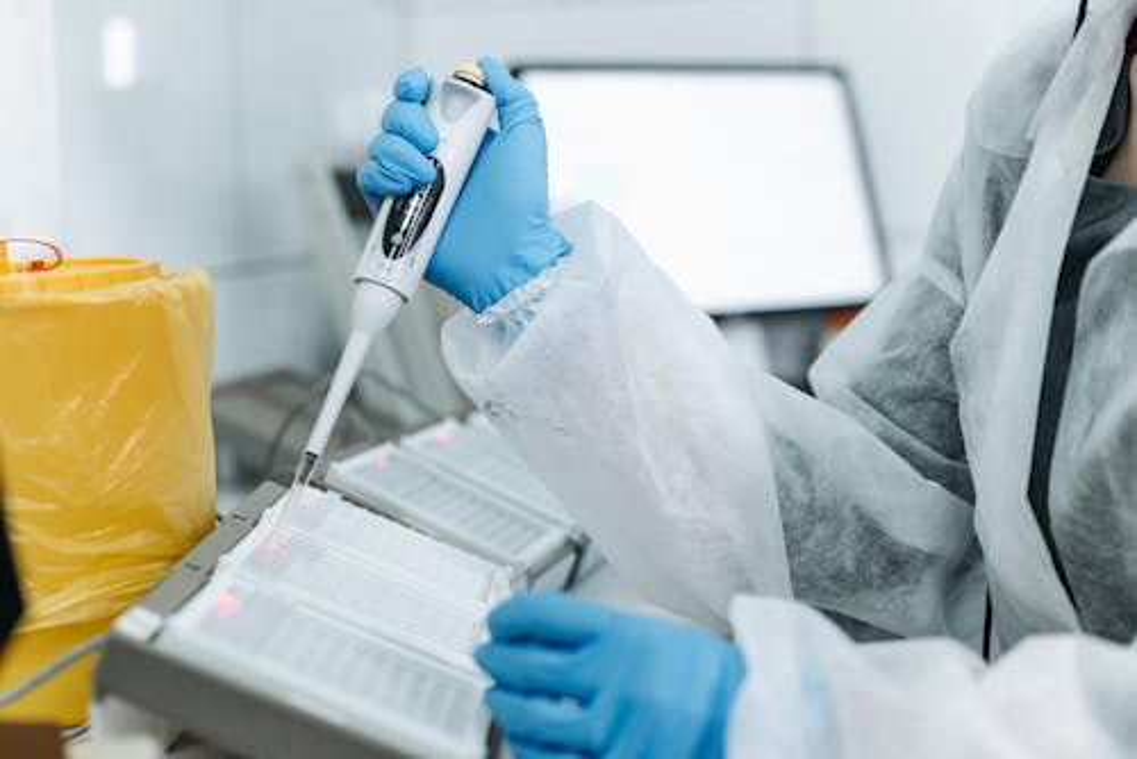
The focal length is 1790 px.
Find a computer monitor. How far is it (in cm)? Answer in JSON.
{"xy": [724, 178], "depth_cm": 192.2}
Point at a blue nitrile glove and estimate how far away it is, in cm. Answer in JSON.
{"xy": [487, 198], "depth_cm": 111.2}
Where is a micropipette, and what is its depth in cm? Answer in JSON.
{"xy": [401, 246], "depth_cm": 106.7}
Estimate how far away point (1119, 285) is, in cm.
104.4
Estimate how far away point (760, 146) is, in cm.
195.1
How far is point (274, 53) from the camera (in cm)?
175.4
